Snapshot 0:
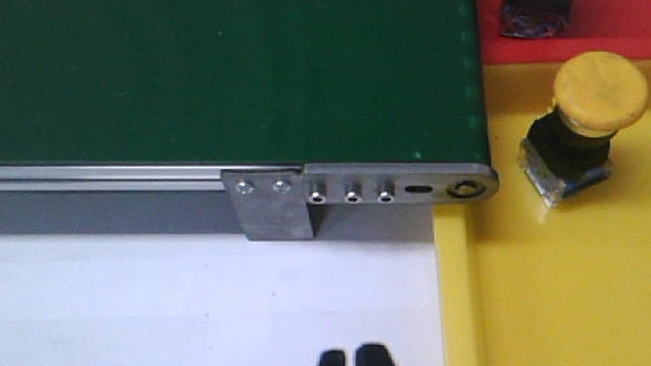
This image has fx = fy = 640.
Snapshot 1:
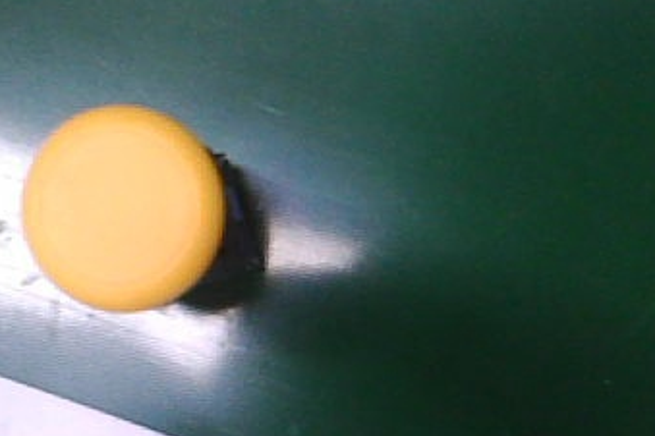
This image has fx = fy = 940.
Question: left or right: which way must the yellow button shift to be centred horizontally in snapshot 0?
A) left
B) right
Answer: A

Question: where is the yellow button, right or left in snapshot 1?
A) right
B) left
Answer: B

